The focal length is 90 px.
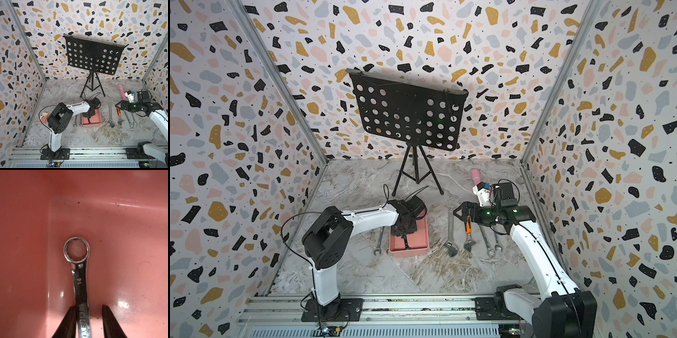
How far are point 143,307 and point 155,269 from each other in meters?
0.036

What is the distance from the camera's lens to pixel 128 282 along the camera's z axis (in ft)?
0.265

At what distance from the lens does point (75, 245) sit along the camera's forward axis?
0.257 feet

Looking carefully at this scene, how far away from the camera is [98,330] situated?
0.299 feet

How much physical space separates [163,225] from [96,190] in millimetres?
60

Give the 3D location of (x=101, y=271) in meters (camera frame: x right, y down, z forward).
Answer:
(0.016, 0.014, 0.081)

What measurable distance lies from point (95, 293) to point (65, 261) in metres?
0.038

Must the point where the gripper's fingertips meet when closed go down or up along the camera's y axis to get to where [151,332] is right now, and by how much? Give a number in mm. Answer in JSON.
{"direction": "down", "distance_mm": 21}

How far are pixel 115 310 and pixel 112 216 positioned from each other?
3.12 inches

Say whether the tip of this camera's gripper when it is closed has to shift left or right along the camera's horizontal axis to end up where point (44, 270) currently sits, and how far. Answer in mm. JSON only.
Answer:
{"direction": "left", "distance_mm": 40}

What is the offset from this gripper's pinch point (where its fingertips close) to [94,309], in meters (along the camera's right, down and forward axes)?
(0.003, -0.005, -0.006)

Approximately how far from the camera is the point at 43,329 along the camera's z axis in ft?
0.301

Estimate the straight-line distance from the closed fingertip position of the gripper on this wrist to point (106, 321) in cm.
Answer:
2.5

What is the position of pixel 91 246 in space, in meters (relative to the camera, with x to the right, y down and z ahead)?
(0.006, -0.006, 0.078)

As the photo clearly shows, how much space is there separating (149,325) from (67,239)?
111 millimetres

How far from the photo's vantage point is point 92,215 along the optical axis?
77 mm

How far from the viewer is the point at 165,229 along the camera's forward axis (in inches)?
2.91

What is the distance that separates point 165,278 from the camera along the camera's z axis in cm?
8.0

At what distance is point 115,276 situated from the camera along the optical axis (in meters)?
0.080

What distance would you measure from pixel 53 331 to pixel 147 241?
12.2 cm

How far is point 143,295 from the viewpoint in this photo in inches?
3.29

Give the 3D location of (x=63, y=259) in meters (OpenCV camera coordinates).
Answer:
(-0.017, 0.005, 0.082)
